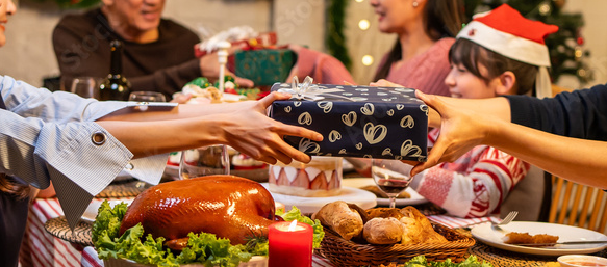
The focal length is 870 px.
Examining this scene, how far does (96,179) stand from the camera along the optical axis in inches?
62.8

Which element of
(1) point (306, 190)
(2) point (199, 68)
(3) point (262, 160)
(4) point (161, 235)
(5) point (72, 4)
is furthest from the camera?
(5) point (72, 4)

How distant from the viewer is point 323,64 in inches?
127

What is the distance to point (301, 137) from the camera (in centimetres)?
163

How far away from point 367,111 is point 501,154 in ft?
2.96

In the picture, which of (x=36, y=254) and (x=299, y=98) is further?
(x=36, y=254)

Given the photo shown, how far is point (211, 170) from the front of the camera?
6.91 feet

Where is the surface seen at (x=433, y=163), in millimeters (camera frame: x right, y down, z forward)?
(261, 61, 1731)

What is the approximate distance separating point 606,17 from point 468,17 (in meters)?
1.23

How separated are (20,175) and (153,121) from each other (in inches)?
17.5

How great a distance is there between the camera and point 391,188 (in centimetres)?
190

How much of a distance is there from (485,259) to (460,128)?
28 centimetres

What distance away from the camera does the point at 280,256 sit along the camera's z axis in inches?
53.7

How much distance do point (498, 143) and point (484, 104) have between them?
0.42 meters

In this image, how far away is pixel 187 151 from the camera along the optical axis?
212 cm

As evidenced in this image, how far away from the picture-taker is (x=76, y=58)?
162 inches

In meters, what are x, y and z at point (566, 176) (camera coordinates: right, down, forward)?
(0.55, 0.09, 1.78)

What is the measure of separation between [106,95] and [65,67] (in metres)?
1.12

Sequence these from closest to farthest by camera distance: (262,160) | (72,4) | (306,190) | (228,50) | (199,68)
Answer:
(262,160) < (306,190) < (228,50) < (199,68) < (72,4)

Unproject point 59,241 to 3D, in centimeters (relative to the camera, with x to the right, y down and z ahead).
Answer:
(-57, 25, 205)

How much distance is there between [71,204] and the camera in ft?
5.24

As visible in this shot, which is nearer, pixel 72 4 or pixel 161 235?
pixel 161 235
